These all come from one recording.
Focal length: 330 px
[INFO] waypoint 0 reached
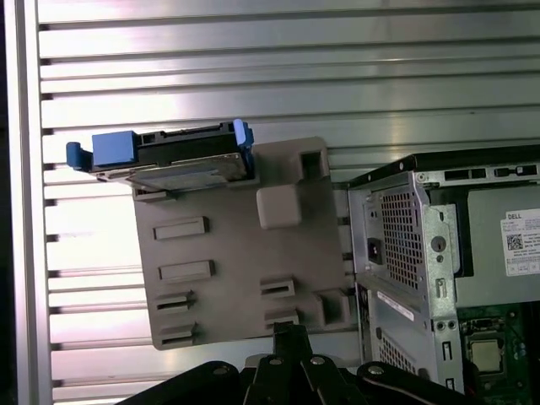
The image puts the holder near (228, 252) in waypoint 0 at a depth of 14.3 inches.
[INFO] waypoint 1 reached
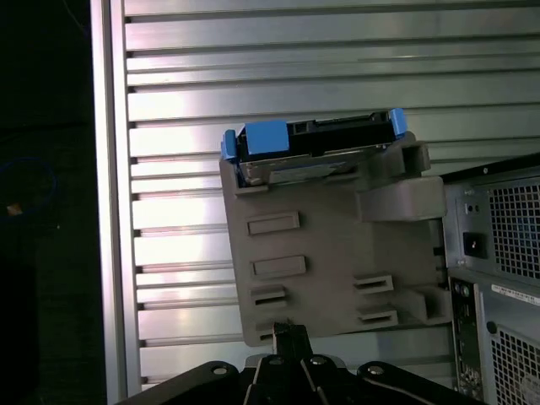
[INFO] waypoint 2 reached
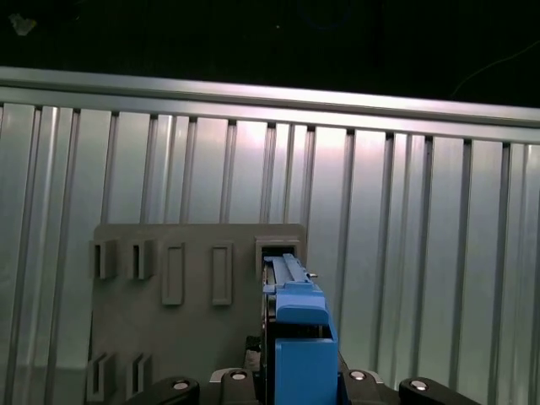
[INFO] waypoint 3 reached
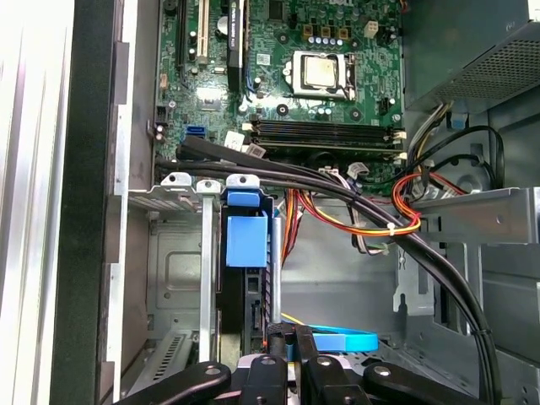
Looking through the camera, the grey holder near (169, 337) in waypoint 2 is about 12.5 inches away.
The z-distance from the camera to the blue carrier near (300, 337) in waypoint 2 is 4.5 inches.
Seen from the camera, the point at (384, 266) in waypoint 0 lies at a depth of 12.3 inches.
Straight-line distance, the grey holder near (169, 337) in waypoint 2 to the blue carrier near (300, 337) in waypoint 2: 9.7 inches.
